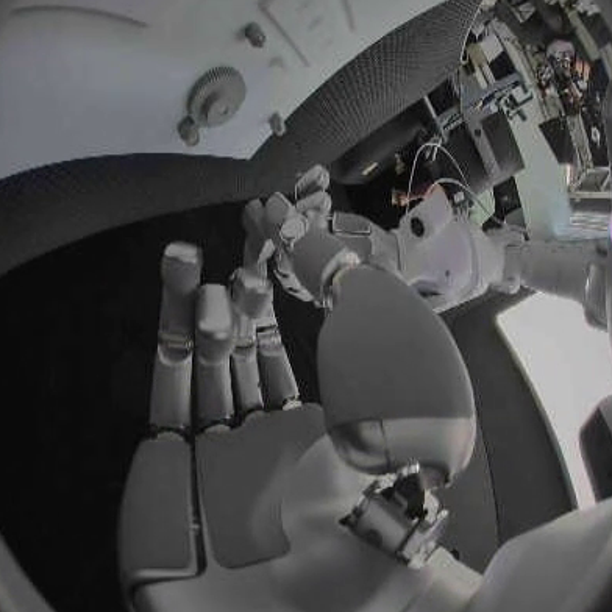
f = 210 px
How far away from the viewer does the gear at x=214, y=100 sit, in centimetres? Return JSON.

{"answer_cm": 14.4}

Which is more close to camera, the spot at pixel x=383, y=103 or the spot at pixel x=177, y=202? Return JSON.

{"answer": "spot at pixel x=177, y=202"}

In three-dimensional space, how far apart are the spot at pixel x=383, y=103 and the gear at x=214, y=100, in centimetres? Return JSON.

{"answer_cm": 47.0}

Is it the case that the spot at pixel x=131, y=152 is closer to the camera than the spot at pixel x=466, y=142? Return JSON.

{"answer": true}

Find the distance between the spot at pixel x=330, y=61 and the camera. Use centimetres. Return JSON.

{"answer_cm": 19.6}

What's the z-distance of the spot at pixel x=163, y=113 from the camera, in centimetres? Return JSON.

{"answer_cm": 13.0}

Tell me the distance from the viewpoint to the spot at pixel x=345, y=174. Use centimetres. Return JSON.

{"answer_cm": 137.2}

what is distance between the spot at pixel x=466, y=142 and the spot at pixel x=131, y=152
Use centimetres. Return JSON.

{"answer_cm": 152.6}

